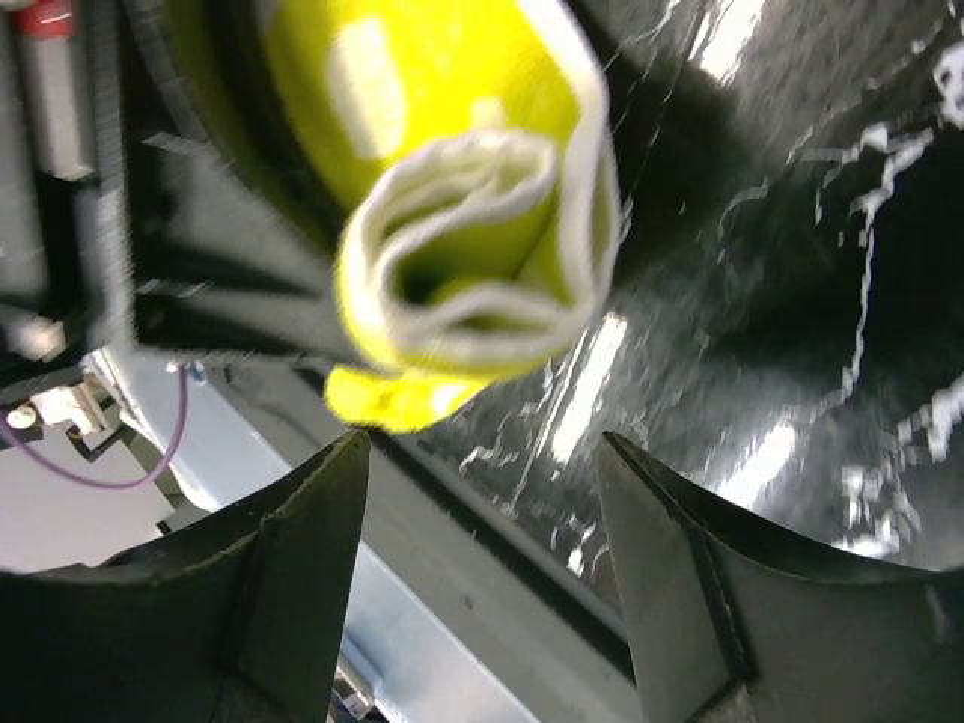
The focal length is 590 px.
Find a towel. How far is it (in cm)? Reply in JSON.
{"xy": [446, 116], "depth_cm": 14.5}
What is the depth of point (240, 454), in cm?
52.6
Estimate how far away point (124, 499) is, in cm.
225.7
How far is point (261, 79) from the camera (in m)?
0.161
